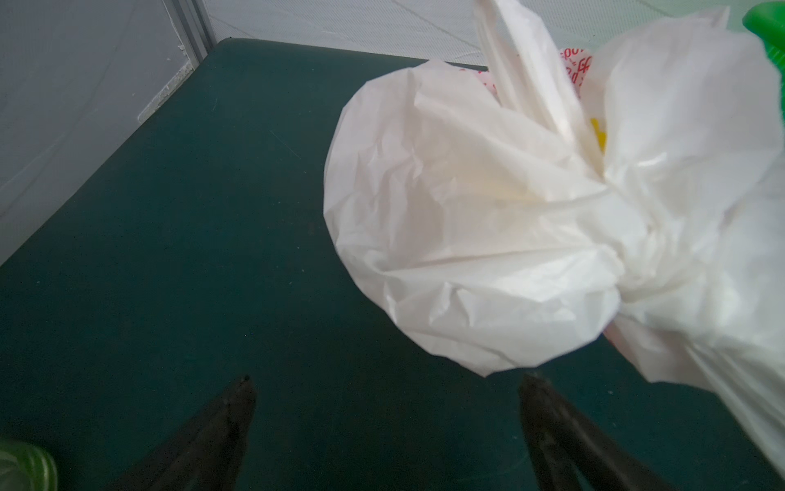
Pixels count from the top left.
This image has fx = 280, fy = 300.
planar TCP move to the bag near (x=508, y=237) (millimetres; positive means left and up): [-31, 56]
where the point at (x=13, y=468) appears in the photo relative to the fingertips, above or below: below
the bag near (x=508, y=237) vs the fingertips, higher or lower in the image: higher
